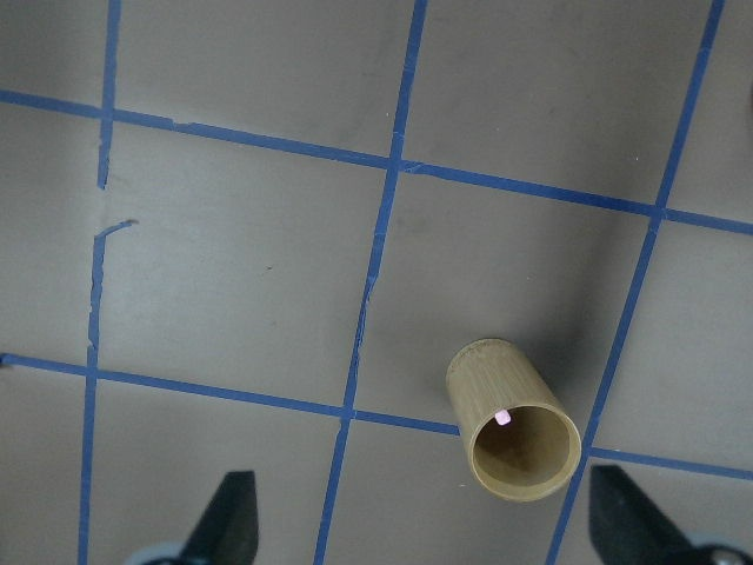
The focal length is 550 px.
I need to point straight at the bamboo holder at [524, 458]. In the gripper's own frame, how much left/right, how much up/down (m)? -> 0.105m to the right; 0.116m down
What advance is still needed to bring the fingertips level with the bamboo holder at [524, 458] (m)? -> 0.274m
